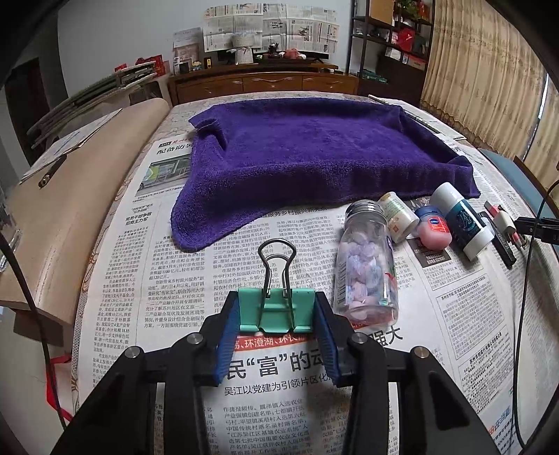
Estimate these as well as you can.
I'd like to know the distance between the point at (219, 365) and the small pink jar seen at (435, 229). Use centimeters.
17.8
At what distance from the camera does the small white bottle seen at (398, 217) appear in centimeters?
14.0
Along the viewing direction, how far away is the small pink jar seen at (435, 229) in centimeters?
14.2
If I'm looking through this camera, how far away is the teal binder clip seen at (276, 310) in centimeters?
11.0
